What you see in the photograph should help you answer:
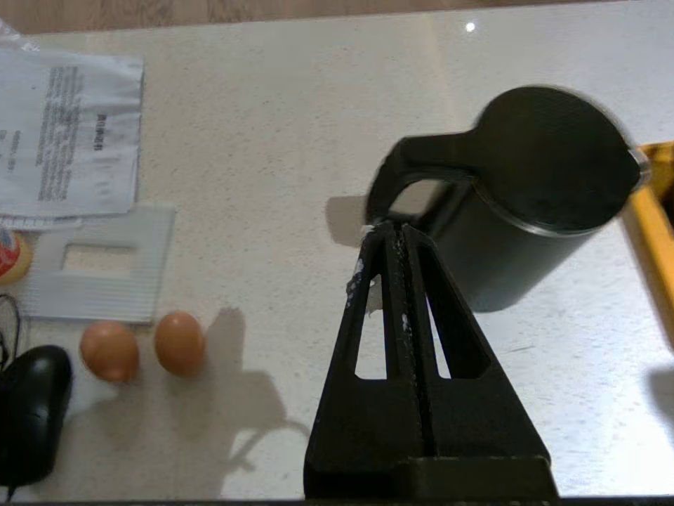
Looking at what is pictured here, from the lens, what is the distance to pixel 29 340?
43.7 centimetres

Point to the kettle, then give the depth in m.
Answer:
[529,190], 0.293 m

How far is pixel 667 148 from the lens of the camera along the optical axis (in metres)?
0.493

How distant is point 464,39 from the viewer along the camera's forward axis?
0.570m

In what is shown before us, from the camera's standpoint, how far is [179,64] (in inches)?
21.70

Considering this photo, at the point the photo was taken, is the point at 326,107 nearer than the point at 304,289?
No

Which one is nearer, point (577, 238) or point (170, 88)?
point (577, 238)

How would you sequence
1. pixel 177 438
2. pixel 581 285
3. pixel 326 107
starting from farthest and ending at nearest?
pixel 326 107
pixel 581 285
pixel 177 438

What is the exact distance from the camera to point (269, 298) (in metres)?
0.454

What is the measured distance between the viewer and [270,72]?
551 millimetres

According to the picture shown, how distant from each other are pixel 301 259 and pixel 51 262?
0.247 meters

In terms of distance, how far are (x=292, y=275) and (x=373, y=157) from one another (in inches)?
6.50

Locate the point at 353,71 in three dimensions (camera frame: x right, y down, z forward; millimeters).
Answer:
(21, -221, 554)

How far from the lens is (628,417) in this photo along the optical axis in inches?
16.32

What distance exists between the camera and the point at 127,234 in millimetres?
472

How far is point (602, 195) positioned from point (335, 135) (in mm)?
306

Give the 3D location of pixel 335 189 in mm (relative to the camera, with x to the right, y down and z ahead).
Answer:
(-1, -69, 499)

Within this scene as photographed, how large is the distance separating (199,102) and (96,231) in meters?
0.185
